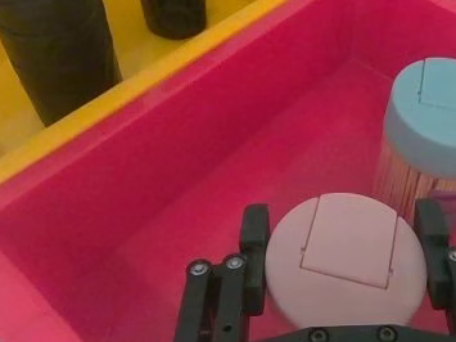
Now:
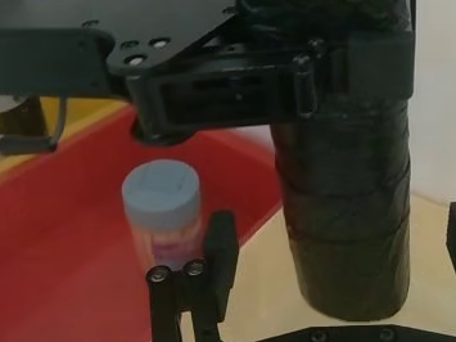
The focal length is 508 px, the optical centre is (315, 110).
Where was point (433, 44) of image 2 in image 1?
out of view
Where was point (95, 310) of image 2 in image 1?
hidden
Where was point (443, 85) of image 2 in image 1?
out of view
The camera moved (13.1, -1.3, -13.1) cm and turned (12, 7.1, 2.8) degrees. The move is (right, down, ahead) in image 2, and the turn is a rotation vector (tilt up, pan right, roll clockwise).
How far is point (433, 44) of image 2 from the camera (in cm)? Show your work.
Match in image 1: out of view, so can't triangulate
Depth by eye ~ 30.4 cm
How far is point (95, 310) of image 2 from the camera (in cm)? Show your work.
Match in image 1: hidden, so can't triangulate
Depth by eye ~ 34.1 cm
